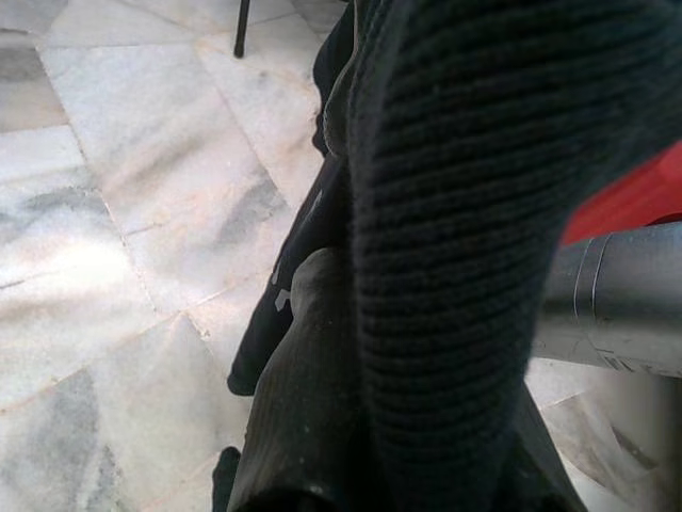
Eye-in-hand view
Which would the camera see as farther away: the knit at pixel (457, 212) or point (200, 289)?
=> It would be point (200, 289).
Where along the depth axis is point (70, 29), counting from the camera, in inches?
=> 37.1 inches, roughly.
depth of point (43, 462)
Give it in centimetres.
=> Roughly 61.7 centimetres from the viewpoint.
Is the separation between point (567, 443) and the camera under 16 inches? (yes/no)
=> no
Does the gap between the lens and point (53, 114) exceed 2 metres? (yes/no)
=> no
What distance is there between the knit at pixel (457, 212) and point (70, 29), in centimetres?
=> Around 118.1 centimetres, point to point.
